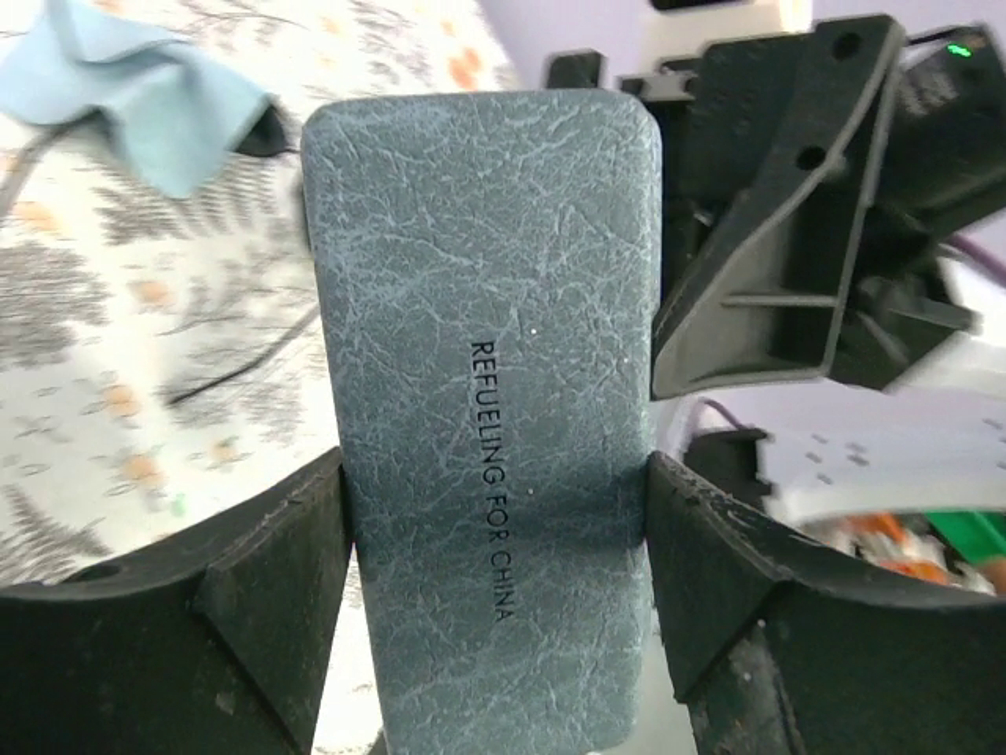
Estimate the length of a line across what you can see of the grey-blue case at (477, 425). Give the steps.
Real span ≈ 6.5 cm
Endpoints: (340, 430), (648, 420)
Apparent span = √((648 − 340)² + (430 − 420)²) = 308 px
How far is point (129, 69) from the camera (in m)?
0.333
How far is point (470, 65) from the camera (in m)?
0.630
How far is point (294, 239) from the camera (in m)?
0.401
